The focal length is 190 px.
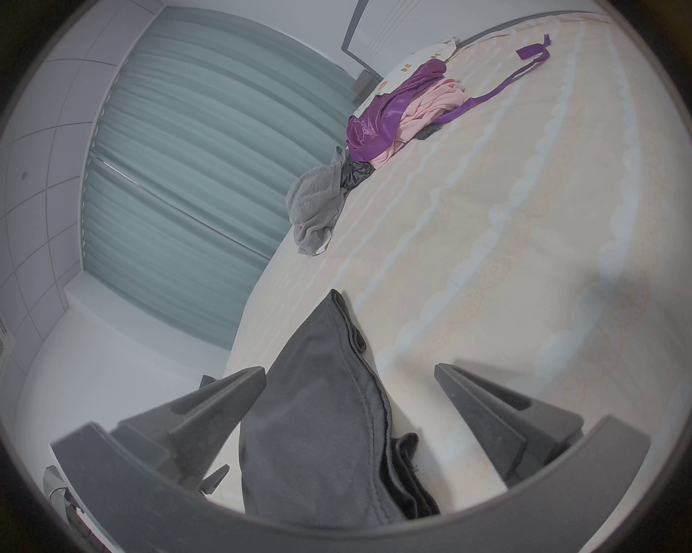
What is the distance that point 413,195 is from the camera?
207mm

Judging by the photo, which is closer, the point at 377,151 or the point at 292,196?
the point at 377,151

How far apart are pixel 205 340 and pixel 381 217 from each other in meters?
2.807

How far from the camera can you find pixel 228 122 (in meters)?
1.001

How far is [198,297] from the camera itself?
172.3cm

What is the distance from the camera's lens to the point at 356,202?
1.201 feet

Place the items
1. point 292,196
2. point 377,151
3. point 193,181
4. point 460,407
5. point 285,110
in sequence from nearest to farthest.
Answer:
point 460,407
point 377,151
point 292,196
point 285,110
point 193,181

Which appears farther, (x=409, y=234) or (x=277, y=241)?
(x=277, y=241)

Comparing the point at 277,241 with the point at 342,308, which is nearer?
the point at 342,308

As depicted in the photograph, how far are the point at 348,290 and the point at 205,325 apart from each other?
8.195ft

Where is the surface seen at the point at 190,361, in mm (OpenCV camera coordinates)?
(-1938, 1055, 1795)

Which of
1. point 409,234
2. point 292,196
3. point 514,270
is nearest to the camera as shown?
point 514,270

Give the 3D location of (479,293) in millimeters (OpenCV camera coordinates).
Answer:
(83, 10, 100)

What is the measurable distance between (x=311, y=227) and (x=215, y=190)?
1.460 m

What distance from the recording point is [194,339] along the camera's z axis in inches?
79.35

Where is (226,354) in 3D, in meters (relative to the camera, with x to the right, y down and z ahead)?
(-1.642, 1.065, 2.188)

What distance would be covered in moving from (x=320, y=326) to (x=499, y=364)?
0.582 ft

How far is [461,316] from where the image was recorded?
10.4 centimetres

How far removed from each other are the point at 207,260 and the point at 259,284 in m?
0.837

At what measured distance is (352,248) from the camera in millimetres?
275

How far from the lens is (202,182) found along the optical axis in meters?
1.191

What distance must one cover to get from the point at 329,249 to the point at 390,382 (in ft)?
0.893

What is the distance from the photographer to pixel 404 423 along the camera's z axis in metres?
0.097
